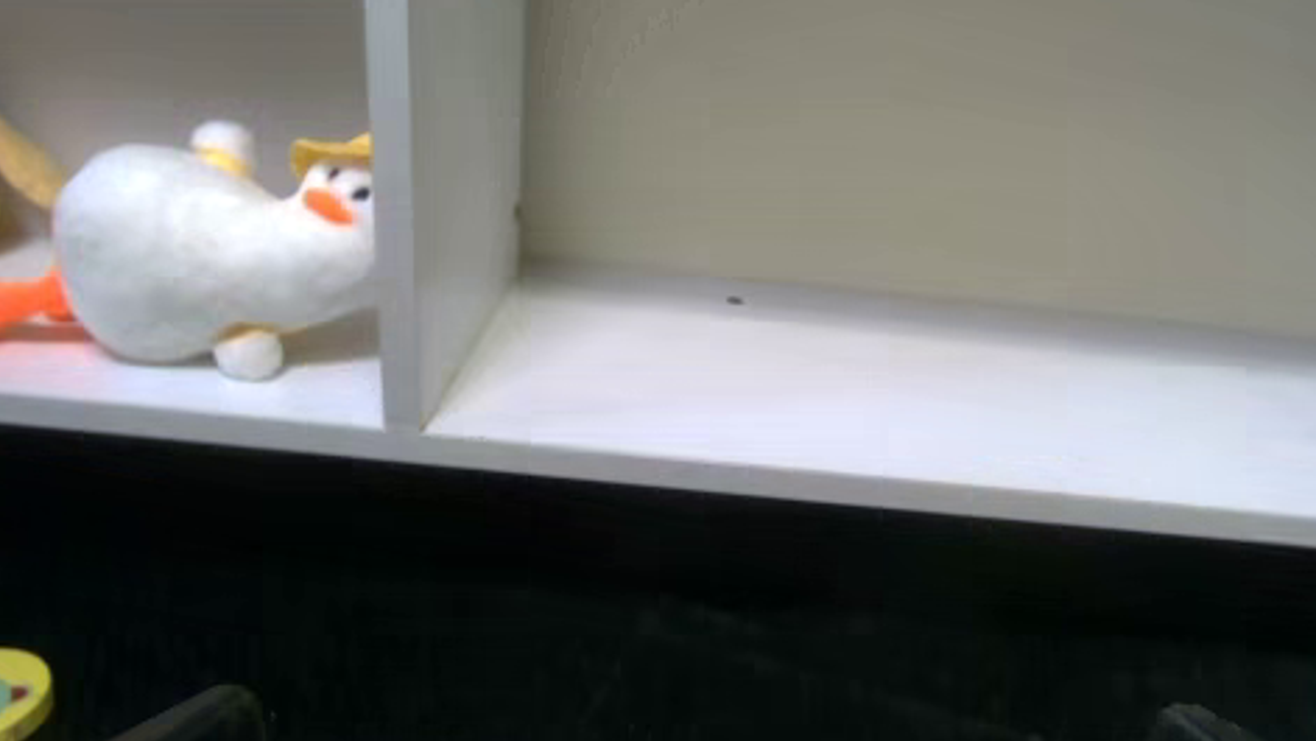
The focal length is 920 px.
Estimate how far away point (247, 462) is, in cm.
45.7
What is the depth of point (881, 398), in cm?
36.4
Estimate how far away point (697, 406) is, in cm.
34.0
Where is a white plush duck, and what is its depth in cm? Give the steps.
Location: (210, 267)
Endpoints: (129, 356), (150, 147)
Apparent size = √((150 - 129)² + (356 - 147)²) = 210 px
Physical size ≈ 7.1 cm
Depth = focal length × physical size / apparent size = 920 × 7.1 / 210 = 31.1 cm
